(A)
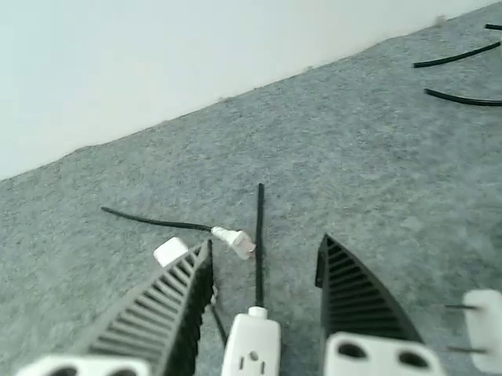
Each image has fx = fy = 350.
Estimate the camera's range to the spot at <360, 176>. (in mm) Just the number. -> 306
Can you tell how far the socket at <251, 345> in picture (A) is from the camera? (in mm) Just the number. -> 201
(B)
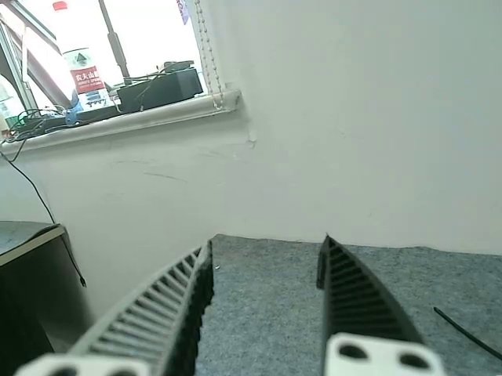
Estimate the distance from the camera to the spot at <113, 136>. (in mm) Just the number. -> 787
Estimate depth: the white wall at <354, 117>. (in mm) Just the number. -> 504
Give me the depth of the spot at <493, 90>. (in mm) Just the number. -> 410
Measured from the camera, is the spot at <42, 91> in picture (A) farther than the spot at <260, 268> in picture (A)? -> yes
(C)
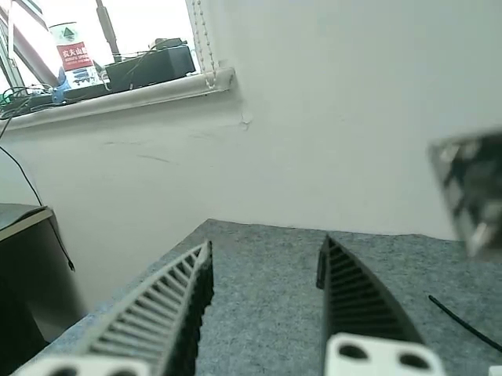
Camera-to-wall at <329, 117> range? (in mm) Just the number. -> 508
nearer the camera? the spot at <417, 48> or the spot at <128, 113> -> spot at <417, 48>
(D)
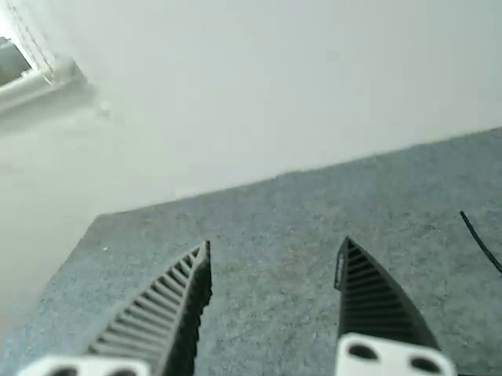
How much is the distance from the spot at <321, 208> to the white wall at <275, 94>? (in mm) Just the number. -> 172
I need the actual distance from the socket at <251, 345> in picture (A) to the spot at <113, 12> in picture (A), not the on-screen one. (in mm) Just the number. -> 346
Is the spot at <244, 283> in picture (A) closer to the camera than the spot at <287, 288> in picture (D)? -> yes
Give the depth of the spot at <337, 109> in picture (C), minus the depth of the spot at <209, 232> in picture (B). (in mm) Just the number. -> -236
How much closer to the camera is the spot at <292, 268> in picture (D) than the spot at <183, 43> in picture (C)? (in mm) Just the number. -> 271
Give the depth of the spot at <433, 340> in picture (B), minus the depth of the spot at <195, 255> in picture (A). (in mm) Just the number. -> 255
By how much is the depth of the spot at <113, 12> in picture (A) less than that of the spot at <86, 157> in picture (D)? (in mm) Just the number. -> 245
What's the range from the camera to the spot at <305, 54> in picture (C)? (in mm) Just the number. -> 495
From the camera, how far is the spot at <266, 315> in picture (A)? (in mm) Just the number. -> 223
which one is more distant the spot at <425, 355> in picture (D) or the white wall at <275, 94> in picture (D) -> white wall at <275, 94> in picture (D)
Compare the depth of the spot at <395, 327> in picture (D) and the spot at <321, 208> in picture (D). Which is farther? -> spot at <321, 208> in picture (D)
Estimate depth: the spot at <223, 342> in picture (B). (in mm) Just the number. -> 428
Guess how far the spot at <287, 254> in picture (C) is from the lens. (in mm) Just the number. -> 529
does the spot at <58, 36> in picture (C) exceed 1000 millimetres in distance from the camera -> no
